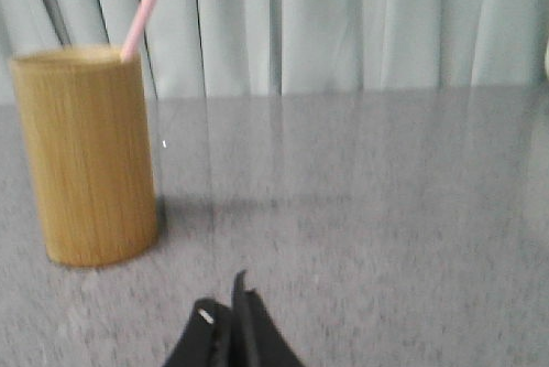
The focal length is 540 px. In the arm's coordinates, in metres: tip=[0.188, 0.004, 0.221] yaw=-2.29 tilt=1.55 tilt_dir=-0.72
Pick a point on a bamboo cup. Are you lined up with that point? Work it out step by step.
Bamboo cup: pixel (79, 96)
Spot straight below the gripper: below the image
Error right in the image ≈ -0.085 m
Error up in the image ≈ 0.220 m
Image right, in the arm's axes = (cos(yaw), sin(yaw)) = (cos(-2.29), sin(-2.29)) = (-0.659, -0.752)
Image up, in the arm's axes = (-sin(yaw), cos(yaw)) = (0.752, -0.659)
Move = error right * image right + error up * image up = -0.085 * (-0.659, -0.752) + 0.220 * (0.752, -0.659) = (0.221, -0.081) m
Target = tip + move = (0.188, 0.004) + (0.221, -0.081) = (0.409, -0.077) m
Length of the move = sqrt(0.221^2 + (-0.081)^2) = 0.235 m
Lined up (within 0.02 m)? 0.235 >= 0.02, so no
